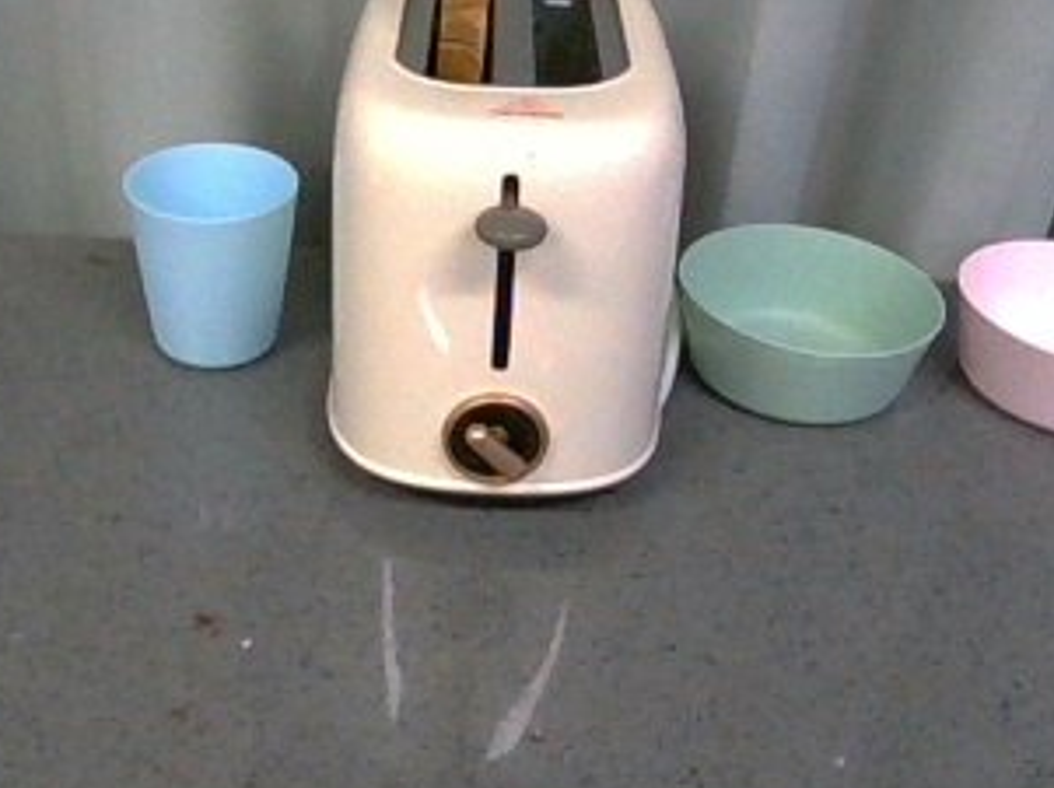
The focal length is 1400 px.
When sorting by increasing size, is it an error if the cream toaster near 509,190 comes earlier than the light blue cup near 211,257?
yes

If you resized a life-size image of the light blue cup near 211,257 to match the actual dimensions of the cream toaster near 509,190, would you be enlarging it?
yes

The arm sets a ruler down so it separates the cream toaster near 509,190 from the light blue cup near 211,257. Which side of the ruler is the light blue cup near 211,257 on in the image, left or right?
left

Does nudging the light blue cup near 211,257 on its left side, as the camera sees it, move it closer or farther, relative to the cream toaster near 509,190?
closer

